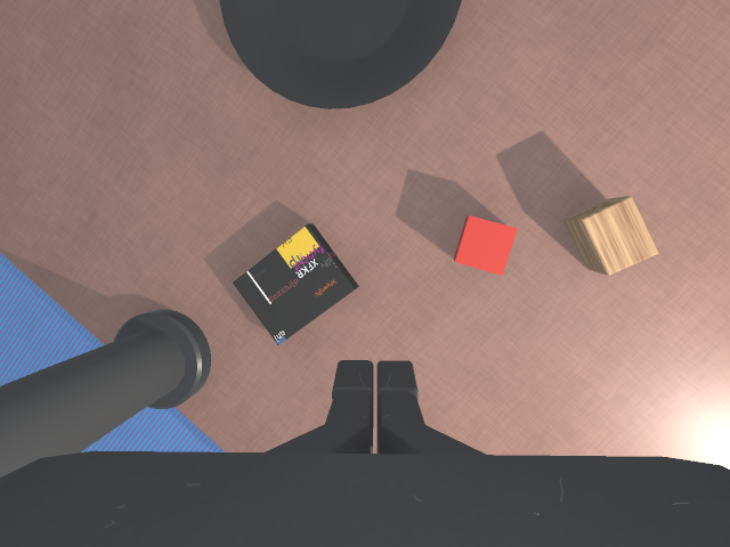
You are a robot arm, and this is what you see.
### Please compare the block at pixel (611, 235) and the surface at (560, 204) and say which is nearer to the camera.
The block at pixel (611, 235)

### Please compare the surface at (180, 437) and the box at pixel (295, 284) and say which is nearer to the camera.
The box at pixel (295, 284)

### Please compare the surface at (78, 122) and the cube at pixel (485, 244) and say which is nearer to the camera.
The cube at pixel (485, 244)

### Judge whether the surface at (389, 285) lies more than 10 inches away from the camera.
Yes

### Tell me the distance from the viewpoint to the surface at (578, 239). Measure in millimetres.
353 millimetres

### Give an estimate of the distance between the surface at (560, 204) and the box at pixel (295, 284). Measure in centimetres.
22.3 centimetres

